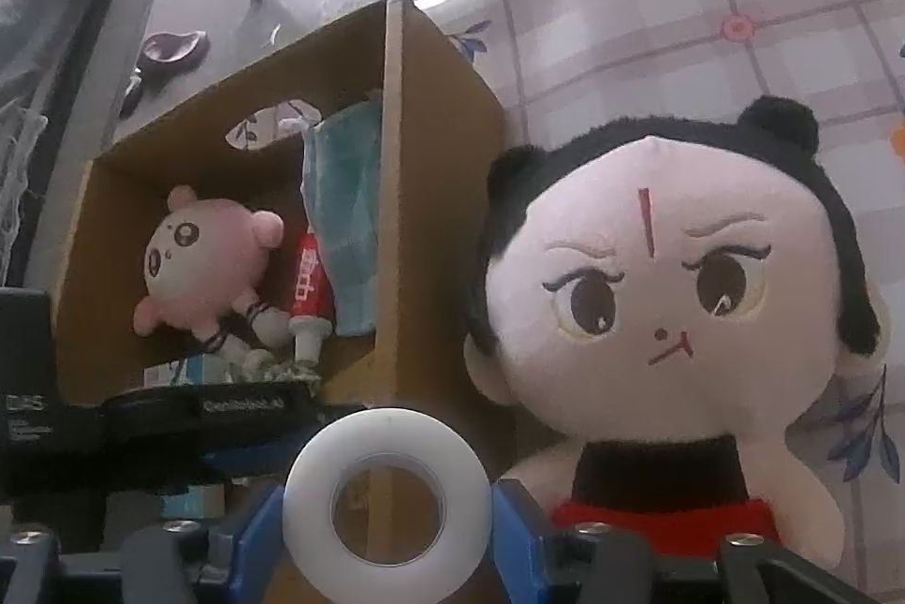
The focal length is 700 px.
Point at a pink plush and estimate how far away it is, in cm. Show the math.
Pixel: (207, 254)
Edges: (203, 346), (242, 206)
Apparent size = sqrt((242 - 203)^2 + (346 - 206)^2) = 145 px
Real size ≈ 9.6 cm
Distance from the camera = focal length * real size / apparent size = 700 * 9.6 / 145 = 46.3 cm
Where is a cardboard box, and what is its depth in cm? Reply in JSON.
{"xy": [441, 119], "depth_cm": 32.9}
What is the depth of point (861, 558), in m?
0.225
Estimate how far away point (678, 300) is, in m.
0.207
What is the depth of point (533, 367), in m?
0.242
